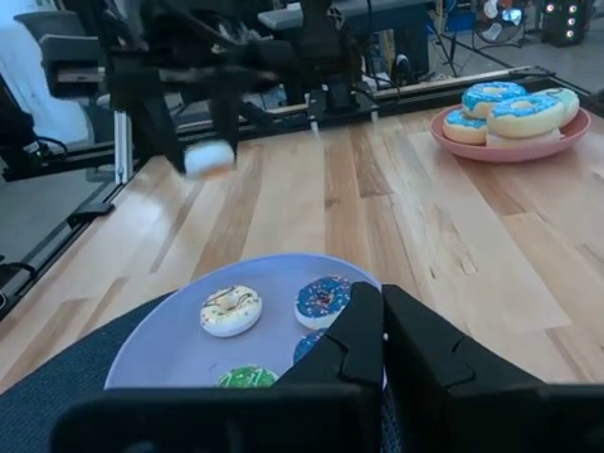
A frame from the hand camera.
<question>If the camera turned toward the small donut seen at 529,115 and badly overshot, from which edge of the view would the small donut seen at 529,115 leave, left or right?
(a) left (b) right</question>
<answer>a</answer>
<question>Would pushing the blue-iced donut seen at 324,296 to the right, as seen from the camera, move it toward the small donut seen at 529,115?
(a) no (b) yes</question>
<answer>b</answer>
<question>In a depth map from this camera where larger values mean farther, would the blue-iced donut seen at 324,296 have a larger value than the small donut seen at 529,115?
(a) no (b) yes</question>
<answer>a</answer>
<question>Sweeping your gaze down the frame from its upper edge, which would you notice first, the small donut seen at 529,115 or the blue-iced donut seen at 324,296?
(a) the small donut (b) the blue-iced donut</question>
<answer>a</answer>
